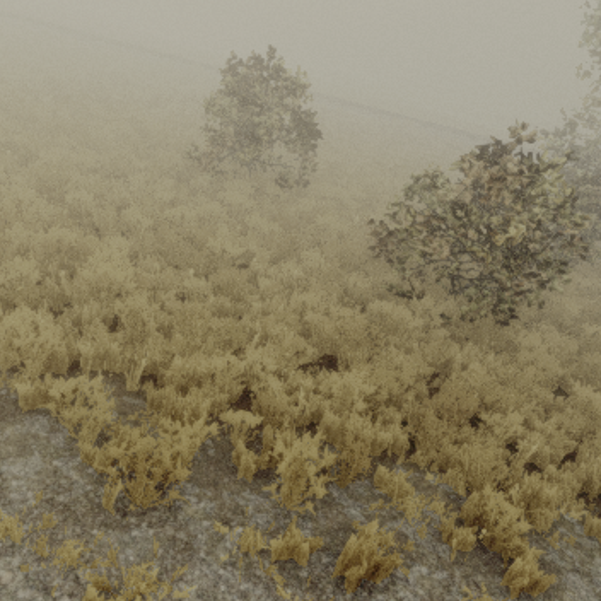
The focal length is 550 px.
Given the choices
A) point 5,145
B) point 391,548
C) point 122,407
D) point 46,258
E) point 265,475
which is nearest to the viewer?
point 391,548

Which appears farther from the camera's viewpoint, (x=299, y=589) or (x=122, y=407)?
(x=122, y=407)

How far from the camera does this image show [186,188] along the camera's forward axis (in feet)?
40.5

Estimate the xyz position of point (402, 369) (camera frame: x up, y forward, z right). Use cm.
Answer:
(-92, 737, 132)

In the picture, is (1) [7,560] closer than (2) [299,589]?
Yes

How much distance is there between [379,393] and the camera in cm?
667

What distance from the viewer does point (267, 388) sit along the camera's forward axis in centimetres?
619

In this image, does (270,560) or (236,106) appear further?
(236,106)

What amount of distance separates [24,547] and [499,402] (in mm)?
5510

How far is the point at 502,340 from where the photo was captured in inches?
355

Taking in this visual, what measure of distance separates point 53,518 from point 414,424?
3.91 meters

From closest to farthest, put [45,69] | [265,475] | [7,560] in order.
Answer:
[7,560] < [265,475] < [45,69]

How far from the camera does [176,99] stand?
70.4 feet

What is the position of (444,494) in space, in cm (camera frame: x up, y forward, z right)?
(-194, 556, 142)

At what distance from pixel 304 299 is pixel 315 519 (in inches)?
149

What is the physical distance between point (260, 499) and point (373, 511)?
1.06 m

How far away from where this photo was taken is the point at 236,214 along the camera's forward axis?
38.0 feet

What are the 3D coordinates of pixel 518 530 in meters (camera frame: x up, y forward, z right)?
(-1.99, 4.86, 1.86)

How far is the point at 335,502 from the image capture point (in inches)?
197

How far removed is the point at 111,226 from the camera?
28.8 ft

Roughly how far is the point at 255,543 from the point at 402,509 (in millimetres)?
1558

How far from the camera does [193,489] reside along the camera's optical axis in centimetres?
465

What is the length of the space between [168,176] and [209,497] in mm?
8940
